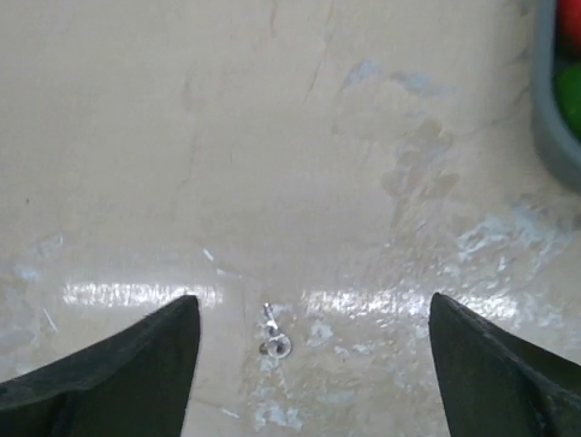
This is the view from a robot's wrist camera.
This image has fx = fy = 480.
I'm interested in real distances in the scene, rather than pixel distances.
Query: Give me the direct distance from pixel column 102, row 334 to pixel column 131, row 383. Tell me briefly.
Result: approx 9.4 inches
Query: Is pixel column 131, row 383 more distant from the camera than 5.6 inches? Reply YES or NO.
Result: NO
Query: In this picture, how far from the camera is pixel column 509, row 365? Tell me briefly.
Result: Roughly 3.4 inches from the viewpoint.
